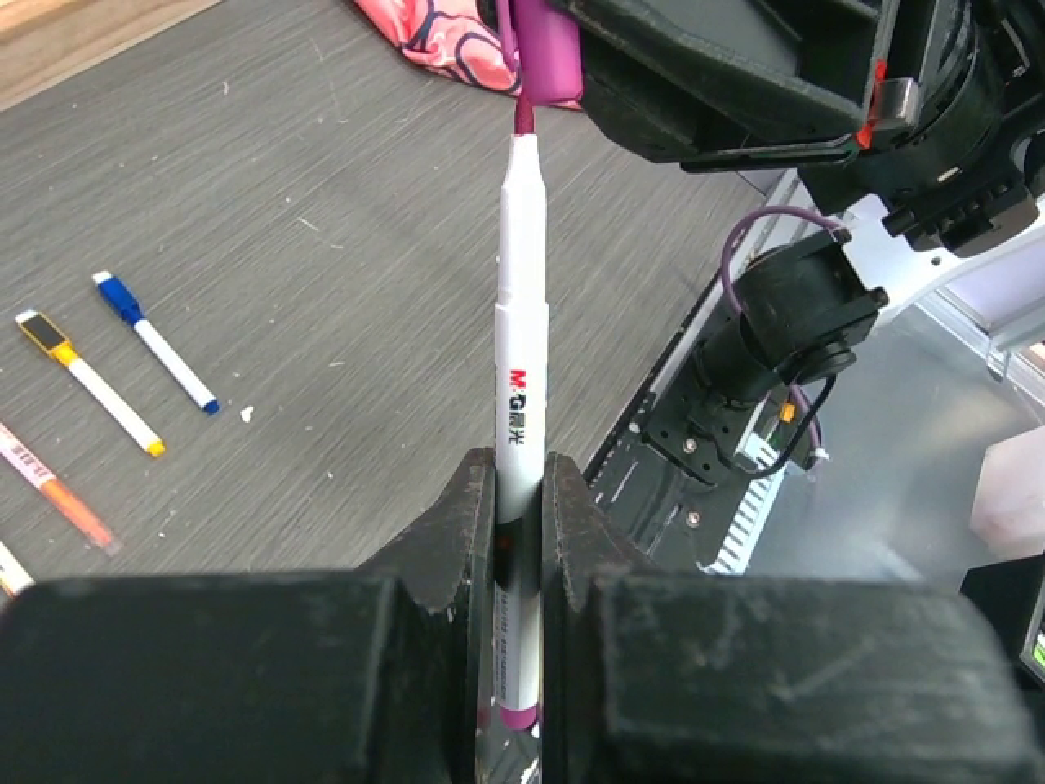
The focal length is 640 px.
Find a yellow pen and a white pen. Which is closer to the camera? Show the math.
Yellow pen: at (38, 327), depth ≈ 35.9 cm
White pen: at (520, 317), depth ≈ 11.4 cm
Depths: 11.4 < 35.9
Closer: white pen
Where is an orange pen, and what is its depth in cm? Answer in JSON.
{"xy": [26, 464], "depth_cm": 33.3}
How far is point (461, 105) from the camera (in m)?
0.57
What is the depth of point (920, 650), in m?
0.03
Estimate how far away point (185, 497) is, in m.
0.36
